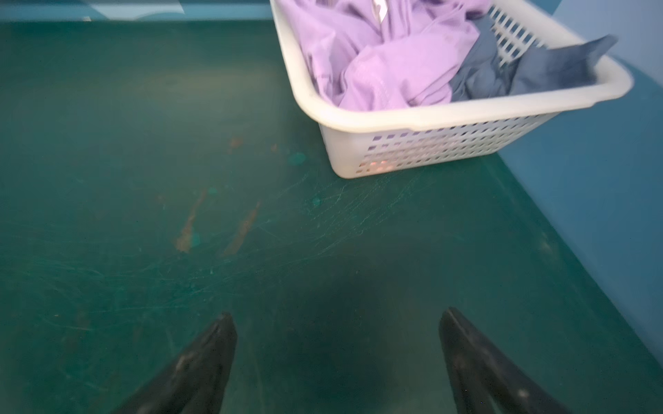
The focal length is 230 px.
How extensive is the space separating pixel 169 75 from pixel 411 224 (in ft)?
1.12

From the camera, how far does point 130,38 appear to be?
337 millimetres

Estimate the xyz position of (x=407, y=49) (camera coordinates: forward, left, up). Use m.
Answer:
(0.195, -0.063, 0.113)

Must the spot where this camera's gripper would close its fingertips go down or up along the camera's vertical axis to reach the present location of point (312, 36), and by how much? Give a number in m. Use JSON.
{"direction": "up", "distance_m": 0.150}

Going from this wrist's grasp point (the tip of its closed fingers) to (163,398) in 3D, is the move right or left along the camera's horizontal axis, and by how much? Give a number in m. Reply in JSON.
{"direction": "left", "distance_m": 0.041}

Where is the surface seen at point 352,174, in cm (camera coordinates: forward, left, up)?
(22.7, -2.0, 1.8)

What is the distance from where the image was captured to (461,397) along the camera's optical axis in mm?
81

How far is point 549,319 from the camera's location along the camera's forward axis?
18.4 cm

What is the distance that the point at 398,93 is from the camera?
19.1 centimetres

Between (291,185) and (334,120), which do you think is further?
(291,185)

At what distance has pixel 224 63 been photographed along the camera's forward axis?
0.32m

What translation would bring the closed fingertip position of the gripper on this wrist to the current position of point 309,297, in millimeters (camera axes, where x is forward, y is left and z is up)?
(82, 16, -23)

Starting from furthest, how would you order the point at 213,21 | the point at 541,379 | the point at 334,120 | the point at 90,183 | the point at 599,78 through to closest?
the point at 213,21 > the point at 90,183 > the point at 599,78 > the point at 541,379 > the point at 334,120

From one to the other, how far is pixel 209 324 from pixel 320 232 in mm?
102

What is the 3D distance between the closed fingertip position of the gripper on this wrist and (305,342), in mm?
83

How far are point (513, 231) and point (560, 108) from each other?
0.371 ft

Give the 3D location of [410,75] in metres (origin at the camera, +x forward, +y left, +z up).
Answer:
(0.197, -0.066, 0.093)

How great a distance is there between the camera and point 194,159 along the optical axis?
0.768 ft

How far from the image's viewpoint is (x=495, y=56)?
0.27 metres

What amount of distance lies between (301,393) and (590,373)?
206 mm

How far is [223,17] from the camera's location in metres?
0.39

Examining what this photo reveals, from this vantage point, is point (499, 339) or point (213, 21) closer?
point (499, 339)

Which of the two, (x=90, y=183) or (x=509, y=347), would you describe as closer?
(x=509, y=347)

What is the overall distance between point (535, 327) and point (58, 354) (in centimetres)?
33.0

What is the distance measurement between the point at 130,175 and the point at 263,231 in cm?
13.9

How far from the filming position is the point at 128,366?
146 millimetres

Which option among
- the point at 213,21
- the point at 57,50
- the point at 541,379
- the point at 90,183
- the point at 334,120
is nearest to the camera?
the point at 334,120
